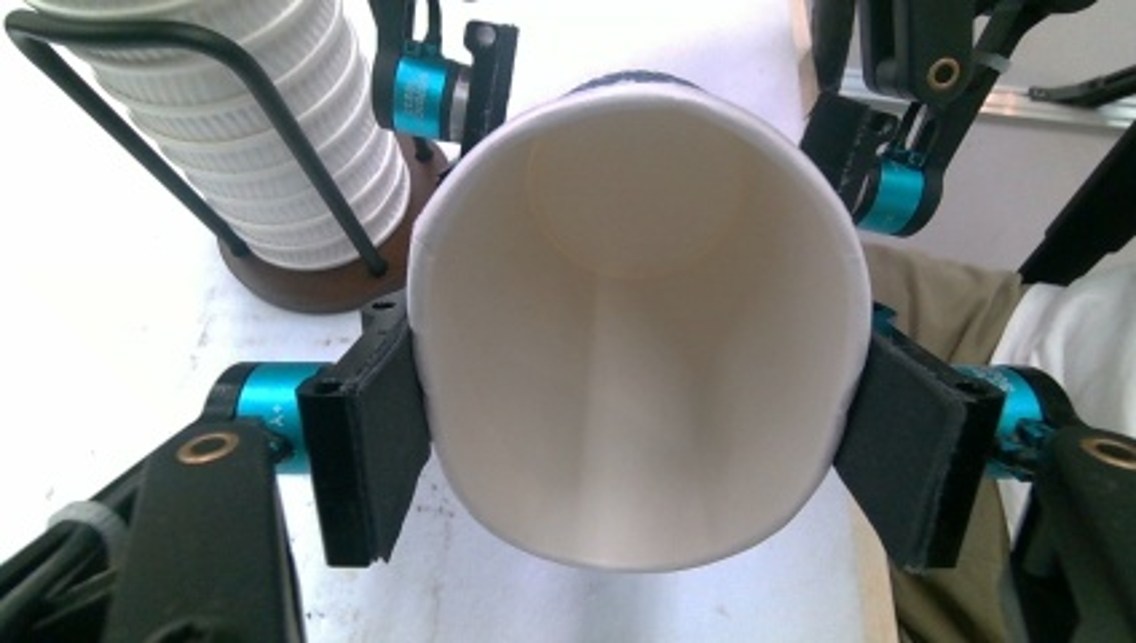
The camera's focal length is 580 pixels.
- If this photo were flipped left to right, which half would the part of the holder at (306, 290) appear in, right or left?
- right
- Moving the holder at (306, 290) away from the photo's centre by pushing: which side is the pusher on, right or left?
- right
